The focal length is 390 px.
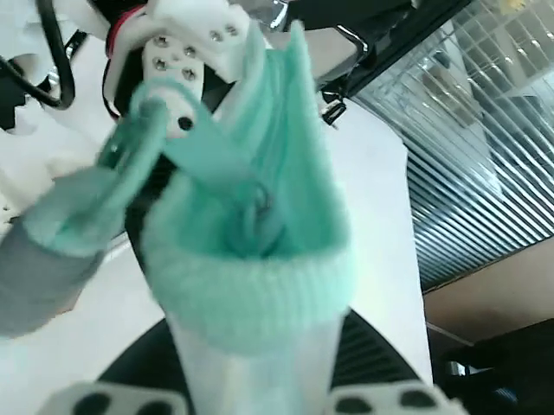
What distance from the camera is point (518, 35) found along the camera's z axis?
2.427 ft

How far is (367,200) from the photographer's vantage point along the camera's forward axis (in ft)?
2.04

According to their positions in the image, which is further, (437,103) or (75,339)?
(437,103)

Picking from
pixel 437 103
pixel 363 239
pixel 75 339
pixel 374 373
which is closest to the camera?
pixel 374 373

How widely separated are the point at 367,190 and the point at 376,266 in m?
0.13

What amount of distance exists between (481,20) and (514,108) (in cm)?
23.9

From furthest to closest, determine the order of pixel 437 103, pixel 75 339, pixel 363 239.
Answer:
pixel 437 103 > pixel 363 239 > pixel 75 339

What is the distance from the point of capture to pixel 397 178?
0.70 meters

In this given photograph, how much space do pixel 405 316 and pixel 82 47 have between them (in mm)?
536

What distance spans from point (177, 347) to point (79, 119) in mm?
344

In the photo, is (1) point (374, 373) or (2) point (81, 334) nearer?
(1) point (374, 373)

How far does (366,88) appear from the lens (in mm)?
746

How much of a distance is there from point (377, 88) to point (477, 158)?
0.37 meters

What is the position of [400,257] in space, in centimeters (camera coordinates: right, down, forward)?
(18.4, 7.9, 62.5)

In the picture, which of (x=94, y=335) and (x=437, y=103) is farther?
(x=437, y=103)

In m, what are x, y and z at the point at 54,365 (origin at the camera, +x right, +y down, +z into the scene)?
(-0.172, 0.118, 0.291)

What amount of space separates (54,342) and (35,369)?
0.070ft

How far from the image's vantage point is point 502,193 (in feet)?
3.43

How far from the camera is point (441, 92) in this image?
85.5cm

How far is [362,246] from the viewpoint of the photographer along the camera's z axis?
0.57m

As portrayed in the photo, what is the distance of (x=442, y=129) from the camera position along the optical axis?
921 mm

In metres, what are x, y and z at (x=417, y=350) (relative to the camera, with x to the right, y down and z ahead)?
(0.193, 0.209, 0.571)

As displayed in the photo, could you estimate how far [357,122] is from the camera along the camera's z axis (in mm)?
681
